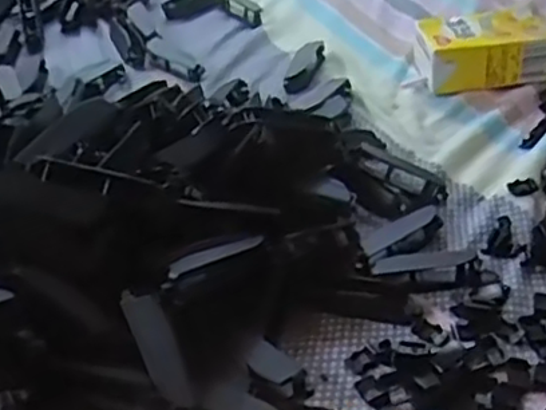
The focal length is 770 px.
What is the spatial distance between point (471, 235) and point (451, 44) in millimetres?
202

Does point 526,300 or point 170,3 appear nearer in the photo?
point 526,300

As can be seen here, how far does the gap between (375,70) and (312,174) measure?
0.223 m

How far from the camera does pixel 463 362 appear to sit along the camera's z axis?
410mm

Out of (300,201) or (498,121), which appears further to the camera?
(498,121)

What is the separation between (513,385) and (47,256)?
0.840 ft

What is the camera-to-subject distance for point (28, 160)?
1.435 ft

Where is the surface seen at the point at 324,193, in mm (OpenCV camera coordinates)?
(33, -7, 493)

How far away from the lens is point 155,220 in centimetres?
45.1

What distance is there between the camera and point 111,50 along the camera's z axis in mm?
741

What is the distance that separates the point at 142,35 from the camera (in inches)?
29.25

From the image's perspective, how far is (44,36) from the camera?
0.791 metres

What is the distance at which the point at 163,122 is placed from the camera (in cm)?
52.1

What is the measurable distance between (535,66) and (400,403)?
36.4 centimetres

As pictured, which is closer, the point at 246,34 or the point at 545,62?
the point at 545,62

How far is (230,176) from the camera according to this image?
0.490 m

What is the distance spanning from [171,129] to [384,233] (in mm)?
156

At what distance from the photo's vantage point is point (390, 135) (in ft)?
1.972

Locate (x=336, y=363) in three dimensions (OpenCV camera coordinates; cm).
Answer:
(3.5, 8.8, 42.5)

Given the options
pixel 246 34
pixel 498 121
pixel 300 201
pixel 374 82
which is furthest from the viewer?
pixel 246 34

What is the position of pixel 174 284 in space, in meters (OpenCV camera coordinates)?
(-0.051, 0.042, 0.413)

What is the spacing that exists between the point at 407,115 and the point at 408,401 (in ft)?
0.949

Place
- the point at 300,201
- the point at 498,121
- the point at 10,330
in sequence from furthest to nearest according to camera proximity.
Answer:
the point at 498,121 → the point at 300,201 → the point at 10,330
